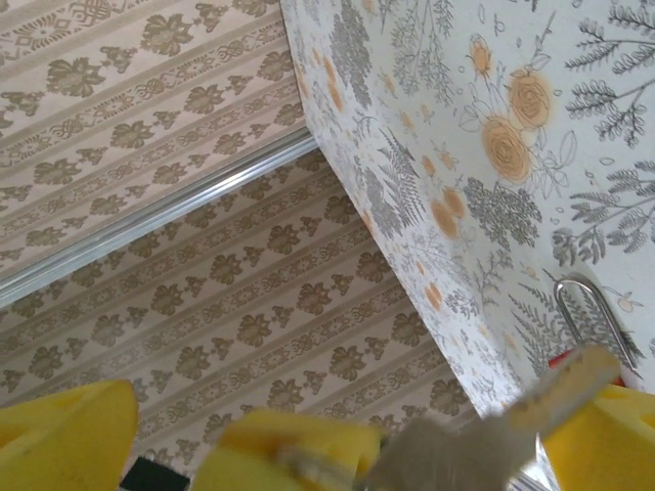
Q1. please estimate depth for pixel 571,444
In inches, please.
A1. About 3.2 inches

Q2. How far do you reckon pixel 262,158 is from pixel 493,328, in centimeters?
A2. About 62.5 centimeters

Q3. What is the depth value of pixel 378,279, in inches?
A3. About 31.8 inches

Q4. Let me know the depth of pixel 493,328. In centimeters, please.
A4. About 39.5 centimeters

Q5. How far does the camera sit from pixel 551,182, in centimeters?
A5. About 21.0 centimeters

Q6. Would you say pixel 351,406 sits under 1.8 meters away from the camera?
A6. Yes

